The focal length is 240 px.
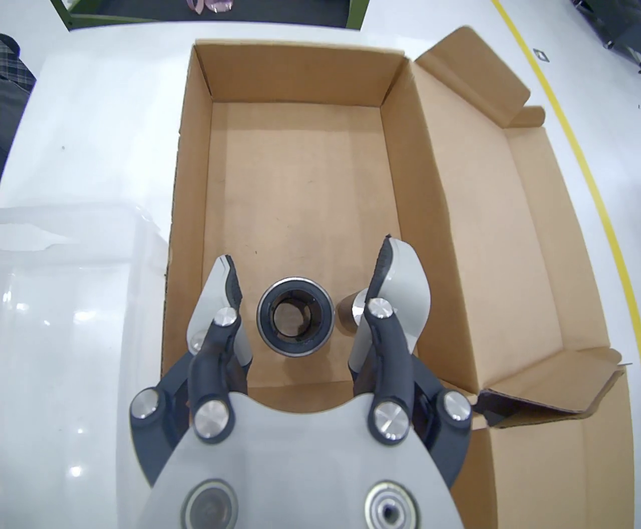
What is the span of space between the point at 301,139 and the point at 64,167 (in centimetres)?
25.7

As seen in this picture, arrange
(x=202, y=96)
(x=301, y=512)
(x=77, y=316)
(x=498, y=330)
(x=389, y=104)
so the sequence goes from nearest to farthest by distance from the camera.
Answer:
(x=301, y=512), (x=498, y=330), (x=77, y=316), (x=202, y=96), (x=389, y=104)

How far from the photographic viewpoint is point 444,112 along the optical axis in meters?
0.234

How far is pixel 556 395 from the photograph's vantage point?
0.481 feet

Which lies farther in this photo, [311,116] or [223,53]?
[311,116]

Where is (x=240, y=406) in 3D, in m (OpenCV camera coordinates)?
(-0.019, 0.039, 0.060)

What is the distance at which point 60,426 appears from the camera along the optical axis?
0.598ft

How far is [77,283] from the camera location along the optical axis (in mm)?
211

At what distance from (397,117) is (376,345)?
0.262 metres

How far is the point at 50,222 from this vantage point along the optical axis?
6.02 inches

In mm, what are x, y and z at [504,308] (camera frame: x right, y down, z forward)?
(163, 46, 196)

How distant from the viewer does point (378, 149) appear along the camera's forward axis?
0.276 m

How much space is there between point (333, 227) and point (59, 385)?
286mm

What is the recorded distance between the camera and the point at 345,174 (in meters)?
0.263

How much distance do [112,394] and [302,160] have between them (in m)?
0.283

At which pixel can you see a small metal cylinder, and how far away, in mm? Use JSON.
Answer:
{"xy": [349, 311], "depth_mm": 190}

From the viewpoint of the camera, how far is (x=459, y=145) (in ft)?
0.758

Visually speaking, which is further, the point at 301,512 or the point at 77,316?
the point at 77,316
